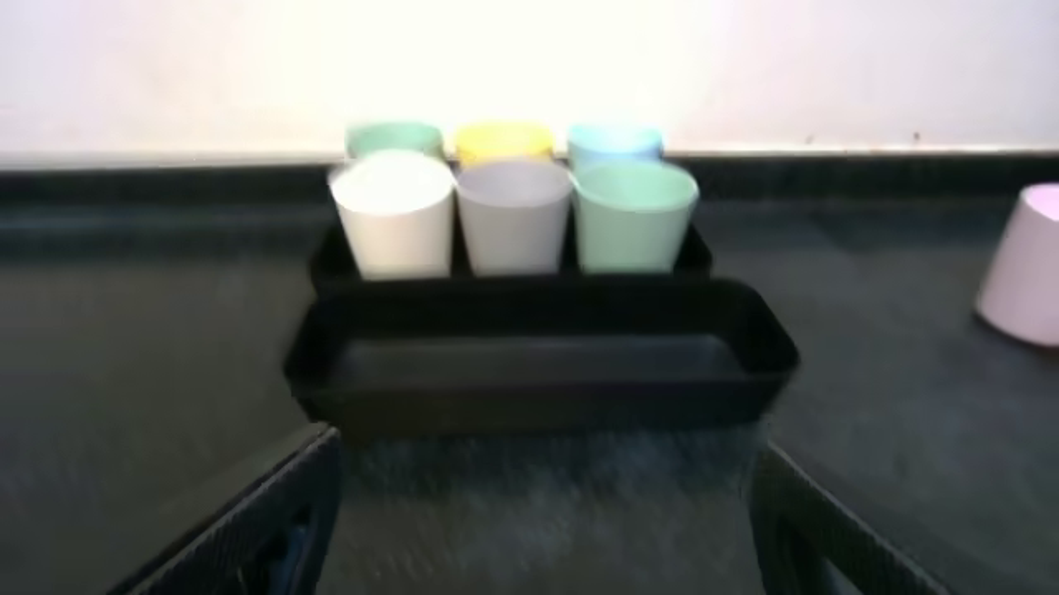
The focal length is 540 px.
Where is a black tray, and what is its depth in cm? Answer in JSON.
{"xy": [520, 354], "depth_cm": 35.9}
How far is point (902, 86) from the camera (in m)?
0.555
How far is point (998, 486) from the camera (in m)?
0.279
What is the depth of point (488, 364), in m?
0.351
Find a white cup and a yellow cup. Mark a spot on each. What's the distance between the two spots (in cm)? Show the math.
White cup: at (391, 189), depth ~ 39.0 cm
Yellow cup: at (498, 139), depth ~ 46.9 cm
Offset across the image ~ 9.6 cm
Depth offset = 46.9 - 39.0 = 7.9 cm
Distance = sqrt(offset across the image**2 + depth offset**2) = sqrt(9.6**2 + 7.9**2) = 12.4 cm
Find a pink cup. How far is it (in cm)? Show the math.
Location: (1020, 288)
Edges: (1018, 200), (1018, 337)
Apparent size = 337 - 200 = 137 px
Real size ~ 9.6 cm
Distance = focal length * real size / apparent size = 540 * 9.6 / 137 = 37.8 cm
